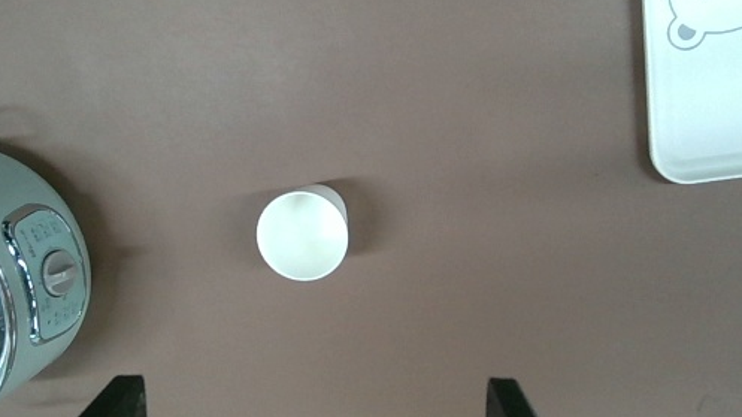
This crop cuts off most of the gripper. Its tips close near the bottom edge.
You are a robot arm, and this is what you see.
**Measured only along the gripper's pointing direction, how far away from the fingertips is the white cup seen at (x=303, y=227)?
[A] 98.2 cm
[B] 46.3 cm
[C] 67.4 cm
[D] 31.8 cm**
D

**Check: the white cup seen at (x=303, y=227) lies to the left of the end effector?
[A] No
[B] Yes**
B

